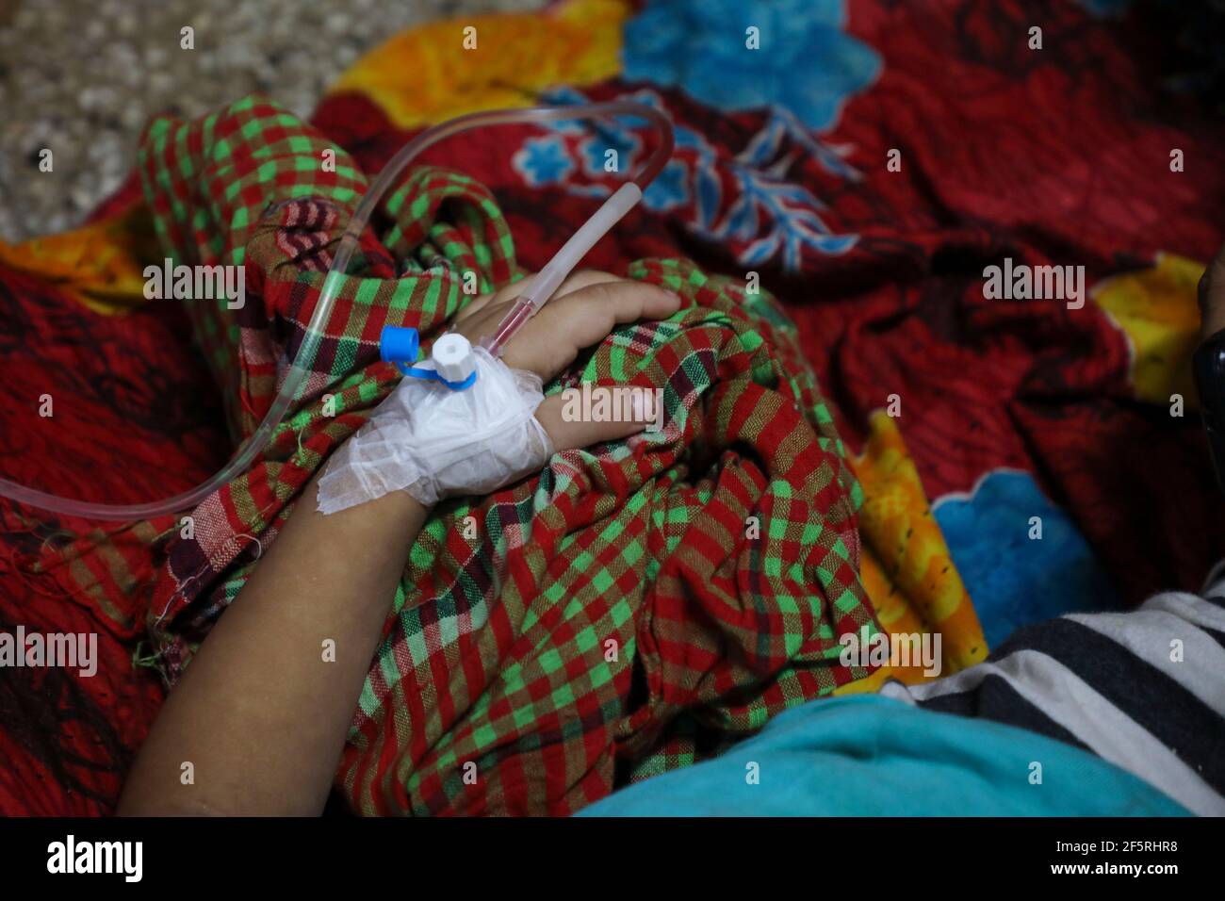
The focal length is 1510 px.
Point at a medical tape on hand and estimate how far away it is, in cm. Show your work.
Location: (444, 440)
Opposite edges: (318, 487), (542, 401)
Apparent size = sqrt((542 - 318)^2 + (487 - 401)^2) = 240 px
Physical size ≈ 10.0 cm
Distance from the camera = focal length * physical size / apparent size = 1510 * 10.0 / 240 = 62.9 cm
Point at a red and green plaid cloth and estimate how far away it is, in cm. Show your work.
Location: (551, 558)
Opposite edges: (141, 166), (791, 705)
Apparent size = sqrt((791 - 141)^2 + (705 - 166)^2) = 844 px
Physical size ≈ 36.9 cm
Distance from the camera = focal length * physical size / apparent size = 1510 * 36.9 / 844 = 66.0 cm
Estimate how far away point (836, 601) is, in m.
0.657
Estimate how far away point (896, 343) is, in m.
0.845
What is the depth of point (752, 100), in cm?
93.3
